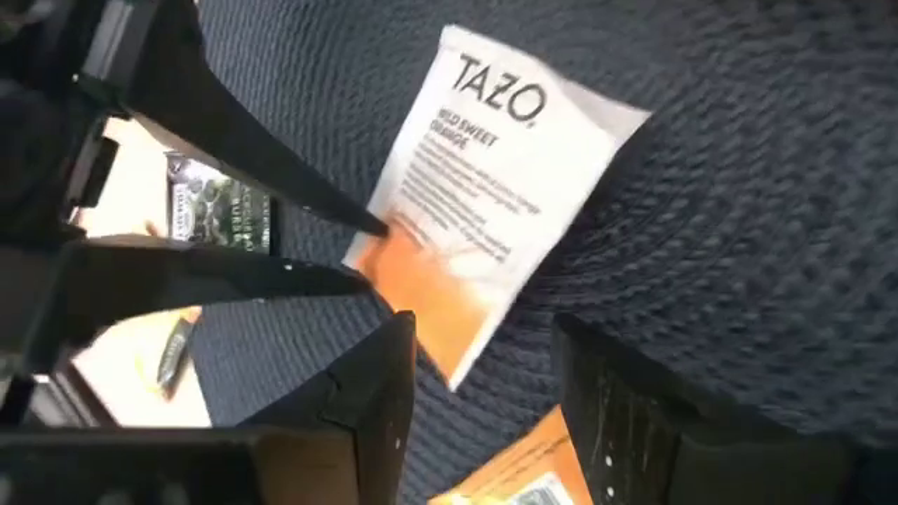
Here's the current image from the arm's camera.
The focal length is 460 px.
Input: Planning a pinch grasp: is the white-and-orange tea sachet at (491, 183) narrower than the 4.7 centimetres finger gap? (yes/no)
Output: No
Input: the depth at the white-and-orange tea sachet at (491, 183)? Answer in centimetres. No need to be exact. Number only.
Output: 12
